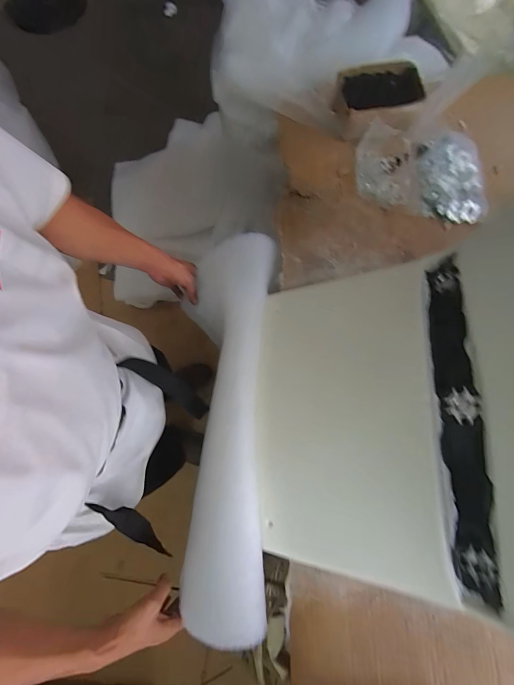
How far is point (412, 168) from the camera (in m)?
0.596
